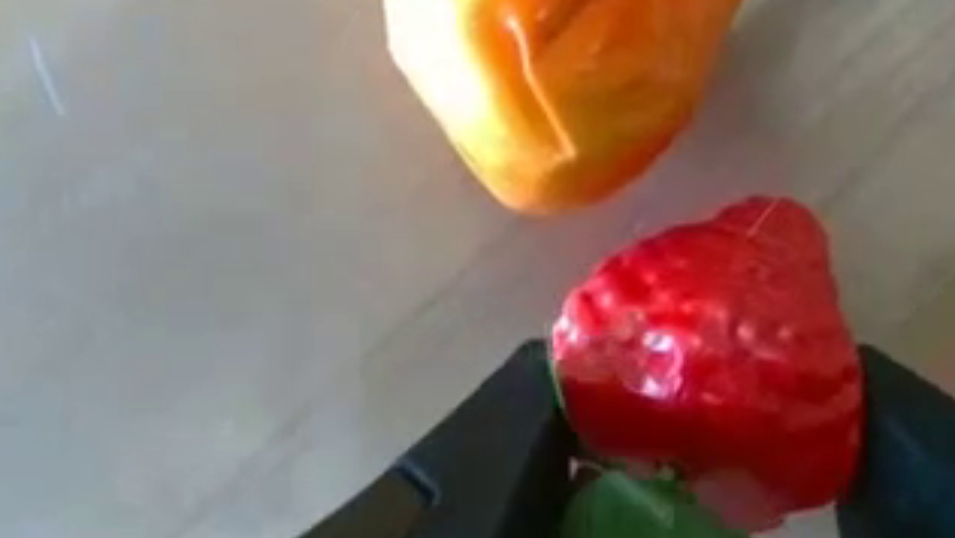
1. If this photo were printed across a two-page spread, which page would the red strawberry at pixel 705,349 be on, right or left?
right
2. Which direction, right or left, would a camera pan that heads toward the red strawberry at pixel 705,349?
right
